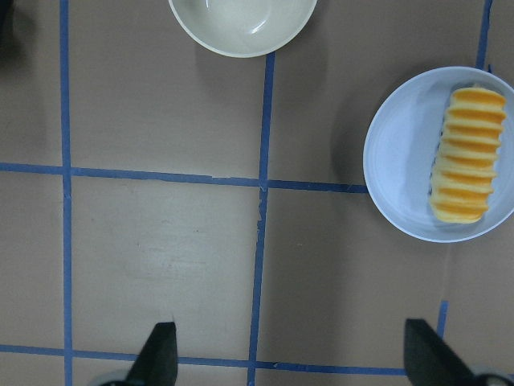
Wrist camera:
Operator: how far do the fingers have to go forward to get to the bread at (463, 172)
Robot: 25.7 centimeters
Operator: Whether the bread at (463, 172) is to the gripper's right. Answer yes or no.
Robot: yes
